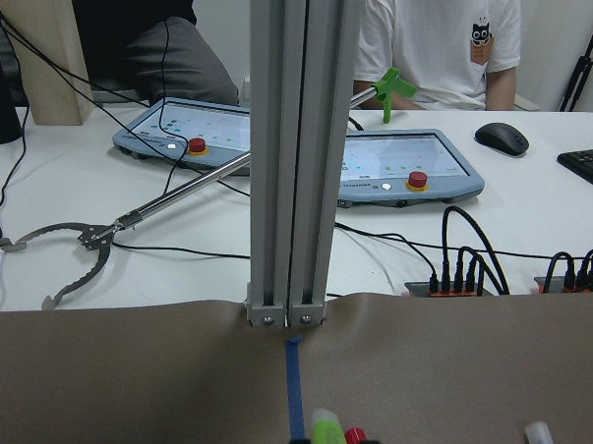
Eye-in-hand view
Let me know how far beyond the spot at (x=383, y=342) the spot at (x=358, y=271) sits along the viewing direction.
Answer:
23 cm
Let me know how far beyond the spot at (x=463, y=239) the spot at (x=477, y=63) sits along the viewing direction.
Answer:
67 cm
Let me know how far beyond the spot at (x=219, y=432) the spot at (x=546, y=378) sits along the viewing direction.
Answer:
5 cm
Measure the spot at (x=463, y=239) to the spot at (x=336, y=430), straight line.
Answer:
58 cm
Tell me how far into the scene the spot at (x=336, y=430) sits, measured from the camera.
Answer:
16 cm
